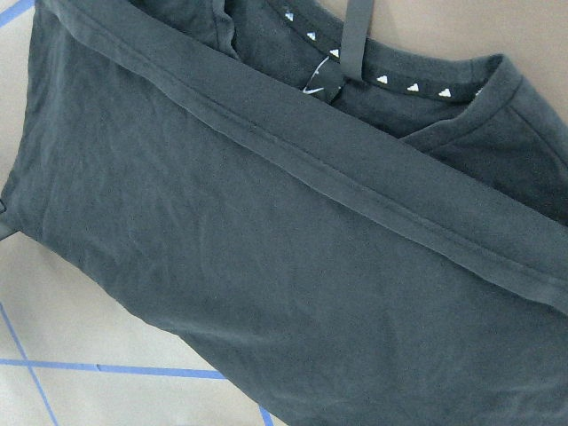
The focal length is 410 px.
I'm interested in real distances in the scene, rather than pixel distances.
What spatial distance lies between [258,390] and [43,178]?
0.30m

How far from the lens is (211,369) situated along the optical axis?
421mm

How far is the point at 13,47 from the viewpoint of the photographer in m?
0.39

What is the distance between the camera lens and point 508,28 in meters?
0.23

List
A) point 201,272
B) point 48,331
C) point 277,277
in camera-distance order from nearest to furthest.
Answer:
point 277,277 < point 201,272 < point 48,331

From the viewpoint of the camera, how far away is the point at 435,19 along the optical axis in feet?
0.79

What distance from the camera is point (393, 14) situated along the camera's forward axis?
0.25m

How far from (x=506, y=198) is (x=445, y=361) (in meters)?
0.13

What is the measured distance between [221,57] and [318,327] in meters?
0.22

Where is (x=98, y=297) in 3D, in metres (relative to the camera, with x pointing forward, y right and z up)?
(0.458, -0.209, -0.096)

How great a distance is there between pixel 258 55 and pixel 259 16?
0.03 meters

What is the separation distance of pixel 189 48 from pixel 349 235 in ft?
0.59

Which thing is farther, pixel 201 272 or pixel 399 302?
pixel 201 272

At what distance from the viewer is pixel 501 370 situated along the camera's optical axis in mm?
290

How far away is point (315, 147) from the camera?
0.29 m

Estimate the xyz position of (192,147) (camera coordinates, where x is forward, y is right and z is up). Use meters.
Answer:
(0.335, -0.076, 0.052)

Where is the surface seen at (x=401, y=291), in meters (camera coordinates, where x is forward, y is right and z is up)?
(0.301, 0.085, -0.059)

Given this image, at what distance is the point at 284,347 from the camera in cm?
36.0

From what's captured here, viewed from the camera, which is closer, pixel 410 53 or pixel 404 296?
pixel 410 53

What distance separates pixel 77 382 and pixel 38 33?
0.42 m

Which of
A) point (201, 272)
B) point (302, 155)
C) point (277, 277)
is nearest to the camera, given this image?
point (302, 155)

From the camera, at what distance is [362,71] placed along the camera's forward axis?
0.854 feet

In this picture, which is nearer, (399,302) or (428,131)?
(428,131)
